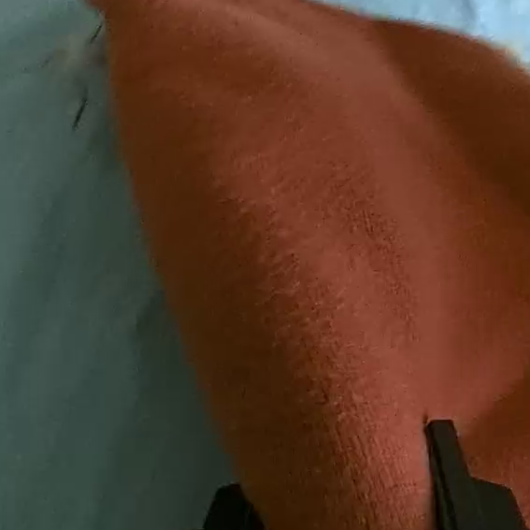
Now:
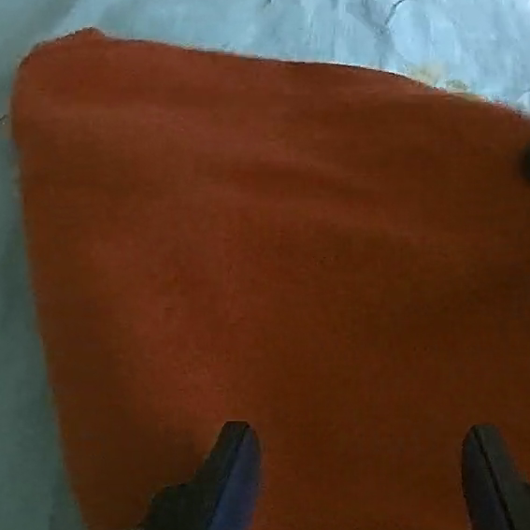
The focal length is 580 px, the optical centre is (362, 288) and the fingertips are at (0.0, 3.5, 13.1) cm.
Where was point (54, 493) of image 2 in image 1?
[96, 493]
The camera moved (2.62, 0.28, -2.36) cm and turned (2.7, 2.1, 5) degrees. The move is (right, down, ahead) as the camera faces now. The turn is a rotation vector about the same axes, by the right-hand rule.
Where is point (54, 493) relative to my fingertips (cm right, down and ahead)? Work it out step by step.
Match in image 1: (96, 493)
Lens distortion: too large to triangulate
Depth by eye ~ 14.9 cm
Right of the camera ~ -9.3 cm
Down from the camera ~ 6.1 cm
Offset = (right, down, depth) - fingertips = (-9.3, 6.1, 14.9) - (0.0, 3.5, 13.1) = (-9.3, 2.6, 1.8) cm
Between the fingers? no
